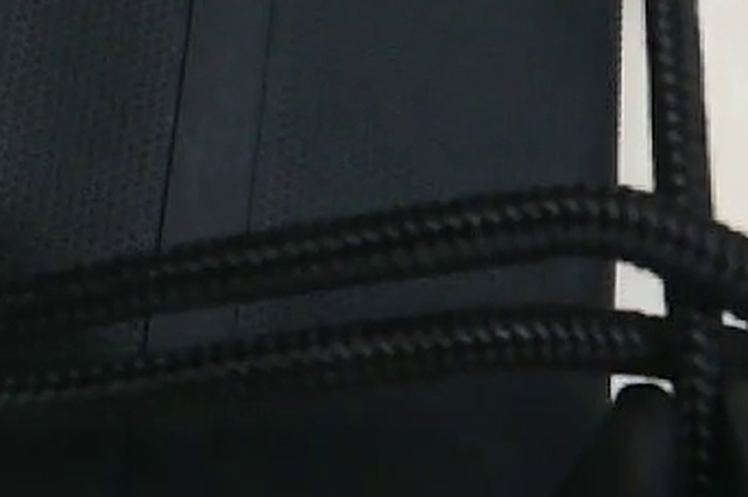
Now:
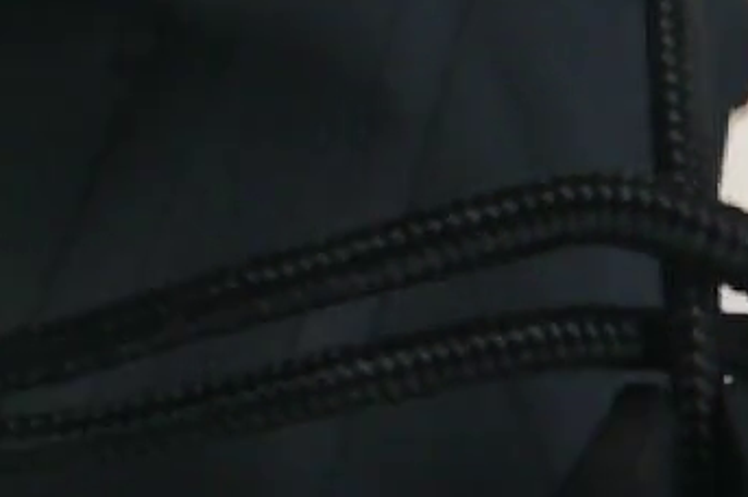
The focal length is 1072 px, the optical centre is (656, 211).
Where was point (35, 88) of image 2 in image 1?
out of view
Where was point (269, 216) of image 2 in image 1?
[114, 54]
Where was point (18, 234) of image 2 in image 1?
out of view
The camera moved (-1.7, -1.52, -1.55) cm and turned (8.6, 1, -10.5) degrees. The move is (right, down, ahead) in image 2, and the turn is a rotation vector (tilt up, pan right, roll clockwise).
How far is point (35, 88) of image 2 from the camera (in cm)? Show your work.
Match in image 1: out of view, so can't triangulate
Estimated depth ≈ 17.9 cm
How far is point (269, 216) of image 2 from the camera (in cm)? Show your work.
Match in image 1: (114, 54)
Lens distortion: small
With the camera's turn undone = (114, 54) rotated by (-8.6, -1, 10.5) degrees = (123, 118)
Parallax in x = 123 - 269 = -146 px
Pixels from centre = 123 - 656 = -533 px
Depth = (focal length * move right - pixels from centre * move ahead) / parallax = (1072 * (-1.7) - (-533) * (-1.55)) / (-146) = (-1822.4 - 826.15) / (-146) = -2648.55 / (-146) = 18.1 cm
